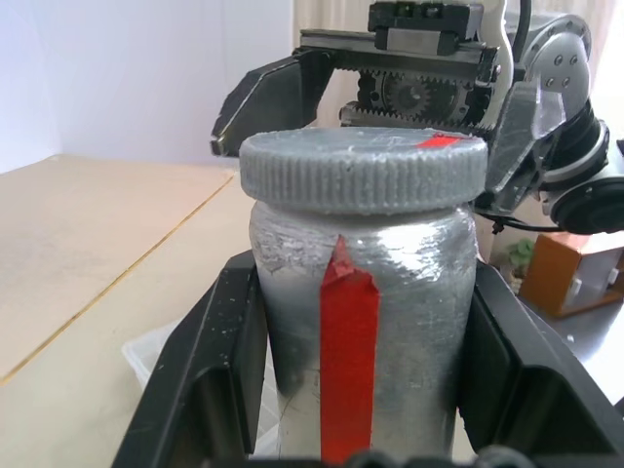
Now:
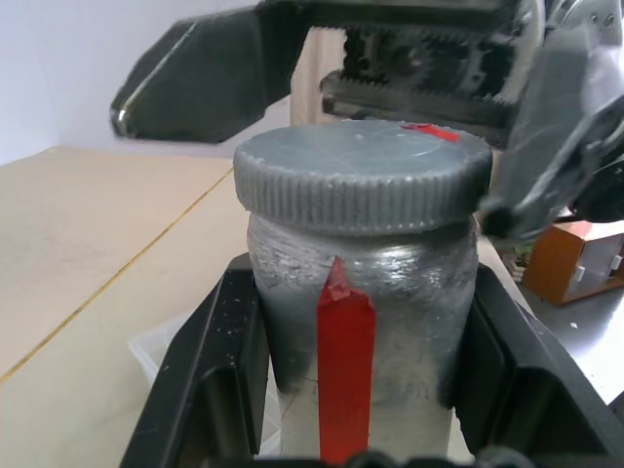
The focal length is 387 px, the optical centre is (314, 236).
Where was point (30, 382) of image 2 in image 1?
[27, 385]
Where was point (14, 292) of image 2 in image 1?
[14, 298]
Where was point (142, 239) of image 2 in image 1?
[140, 247]
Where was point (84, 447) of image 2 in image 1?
[77, 447]
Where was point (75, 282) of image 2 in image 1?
[74, 288]
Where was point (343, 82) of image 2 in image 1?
moved
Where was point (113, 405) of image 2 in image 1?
[106, 407]
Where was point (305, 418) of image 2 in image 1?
moved
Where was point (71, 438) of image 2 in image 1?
[65, 438]
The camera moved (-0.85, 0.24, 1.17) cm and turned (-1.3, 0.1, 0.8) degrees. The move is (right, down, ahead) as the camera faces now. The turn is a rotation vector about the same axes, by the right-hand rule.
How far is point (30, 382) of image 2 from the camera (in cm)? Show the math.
In image 1: (27, 385)
Lens distortion: small
With the camera's turn undone = (27, 385) rotated by (1.3, -0.1, -0.8) degrees = (30, 379)
Disparity in y = 379 - 382 = -3 px, too small to triangulate
Depth by eye ≈ 24.7 cm
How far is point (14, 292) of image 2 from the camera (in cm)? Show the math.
In image 1: (14, 298)
Lens distortion: too large to triangulate
Depth by eye ≈ 33.5 cm
